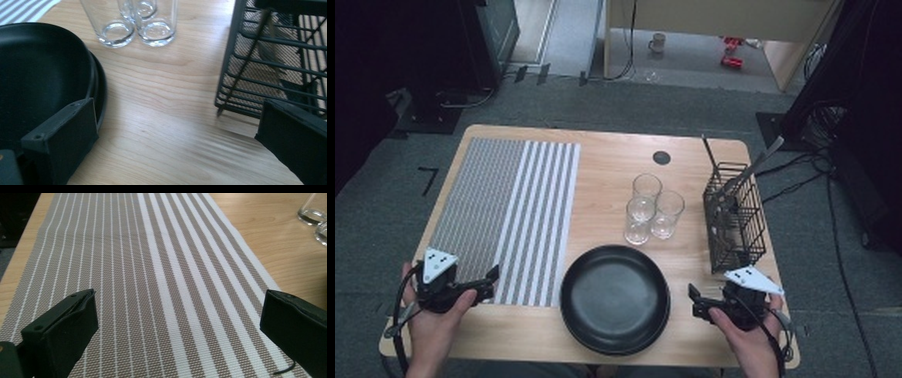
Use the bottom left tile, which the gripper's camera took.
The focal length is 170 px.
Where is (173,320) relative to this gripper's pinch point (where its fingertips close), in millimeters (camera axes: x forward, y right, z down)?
(58, 1, 29)

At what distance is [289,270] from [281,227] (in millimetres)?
113

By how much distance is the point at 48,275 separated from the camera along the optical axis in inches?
7.65

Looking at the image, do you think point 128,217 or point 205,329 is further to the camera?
point 128,217

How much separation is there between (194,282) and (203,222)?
13.8 centimetres

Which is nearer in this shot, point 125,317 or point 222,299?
point 125,317

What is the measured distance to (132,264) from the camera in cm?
21.4

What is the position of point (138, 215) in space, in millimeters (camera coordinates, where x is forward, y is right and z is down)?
(284, -42, -118)

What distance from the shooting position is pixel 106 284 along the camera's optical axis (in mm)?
192

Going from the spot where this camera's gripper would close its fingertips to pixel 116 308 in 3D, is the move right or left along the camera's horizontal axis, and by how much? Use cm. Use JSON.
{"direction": "left", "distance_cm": 5.8}

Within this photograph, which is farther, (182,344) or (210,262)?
(210,262)

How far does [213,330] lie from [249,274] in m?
0.101

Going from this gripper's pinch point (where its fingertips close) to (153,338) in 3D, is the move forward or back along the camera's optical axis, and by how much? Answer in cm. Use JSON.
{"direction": "forward", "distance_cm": 4.5}

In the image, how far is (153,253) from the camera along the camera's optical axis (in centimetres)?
23.0

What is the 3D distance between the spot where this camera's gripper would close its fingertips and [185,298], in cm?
7.8

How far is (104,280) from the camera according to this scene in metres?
0.196

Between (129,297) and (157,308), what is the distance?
0.111 feet

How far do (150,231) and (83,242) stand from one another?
0.324 ft

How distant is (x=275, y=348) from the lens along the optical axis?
6.35 inches

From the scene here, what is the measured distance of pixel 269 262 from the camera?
236 millimetres

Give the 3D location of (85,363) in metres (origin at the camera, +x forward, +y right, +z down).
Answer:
(0.141, -0.066, 0.067)

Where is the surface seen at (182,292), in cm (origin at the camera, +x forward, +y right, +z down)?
(19.3, 2.2, 0.8)

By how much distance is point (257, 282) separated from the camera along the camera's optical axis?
21.1cm

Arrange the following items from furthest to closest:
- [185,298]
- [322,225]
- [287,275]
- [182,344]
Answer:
[322,225] > [287,275] > [185,298] > [182,344]

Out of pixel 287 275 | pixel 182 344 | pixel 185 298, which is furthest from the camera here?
pixel 287 275

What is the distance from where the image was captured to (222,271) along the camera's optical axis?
0.219 metres

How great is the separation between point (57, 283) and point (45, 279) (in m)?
0.016
